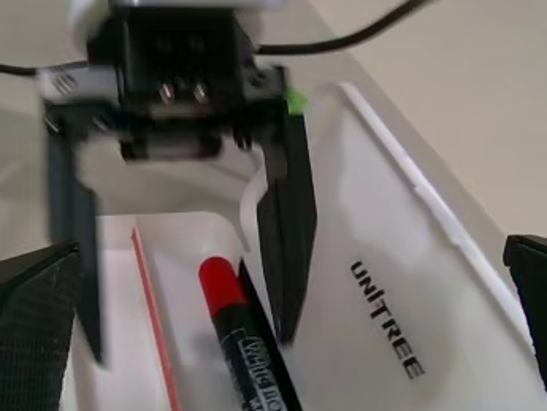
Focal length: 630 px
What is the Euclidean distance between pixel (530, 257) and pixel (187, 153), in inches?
~5.8 in.
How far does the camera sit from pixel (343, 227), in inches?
~10.1 in.
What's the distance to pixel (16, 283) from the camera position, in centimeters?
~7.6 cm.
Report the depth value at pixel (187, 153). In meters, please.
~0.225 m.
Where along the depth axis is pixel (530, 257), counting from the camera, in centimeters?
~9.8 cm.
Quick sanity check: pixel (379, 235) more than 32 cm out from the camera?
Nope.
